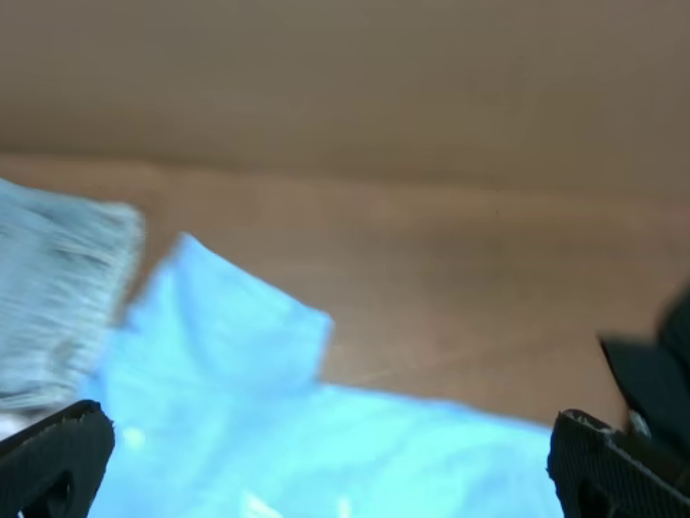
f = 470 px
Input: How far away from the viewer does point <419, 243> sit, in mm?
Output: It's 644mm away.
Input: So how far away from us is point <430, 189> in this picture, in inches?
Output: About 27.9in.
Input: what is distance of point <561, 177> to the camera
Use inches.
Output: Its depth is about 30.5in.
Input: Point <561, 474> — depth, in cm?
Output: 9.2cm from the camera.
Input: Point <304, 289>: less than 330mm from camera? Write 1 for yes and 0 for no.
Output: 0
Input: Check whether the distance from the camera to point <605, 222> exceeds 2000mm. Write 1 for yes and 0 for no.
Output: 0
